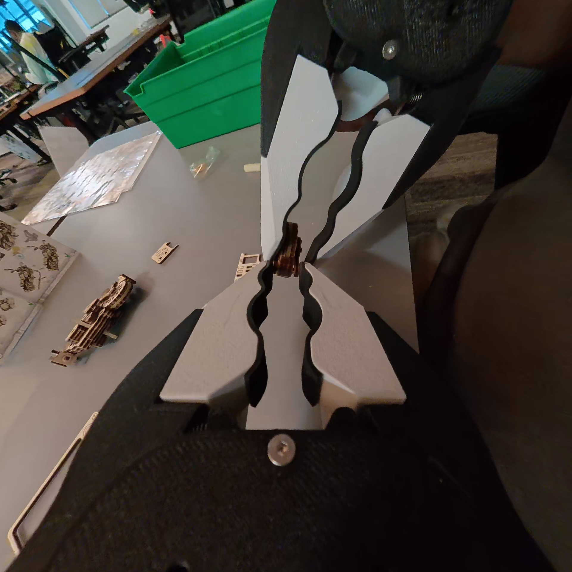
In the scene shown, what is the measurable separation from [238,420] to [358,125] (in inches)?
7.23

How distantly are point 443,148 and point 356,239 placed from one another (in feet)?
0.344

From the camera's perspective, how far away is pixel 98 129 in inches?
125.04

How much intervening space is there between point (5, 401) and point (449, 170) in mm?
1598

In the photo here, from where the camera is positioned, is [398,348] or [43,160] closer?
[398,348]

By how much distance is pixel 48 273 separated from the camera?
33.7 cm

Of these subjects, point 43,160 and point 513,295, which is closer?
point 513,295

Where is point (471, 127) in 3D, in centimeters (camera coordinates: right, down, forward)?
(18.5, -15.9, 24.0)

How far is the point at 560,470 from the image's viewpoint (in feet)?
0.348

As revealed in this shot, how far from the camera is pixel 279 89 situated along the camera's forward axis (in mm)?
104

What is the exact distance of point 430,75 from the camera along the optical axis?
99mm

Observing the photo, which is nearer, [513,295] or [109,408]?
[109,408]

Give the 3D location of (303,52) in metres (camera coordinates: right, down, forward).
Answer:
(0.007, -0.095, 0.098)

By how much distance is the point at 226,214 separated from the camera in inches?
11.78

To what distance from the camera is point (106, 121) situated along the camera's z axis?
3183 mm

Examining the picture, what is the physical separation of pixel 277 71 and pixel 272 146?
0.090 feet

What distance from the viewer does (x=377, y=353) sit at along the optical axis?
0.251ft

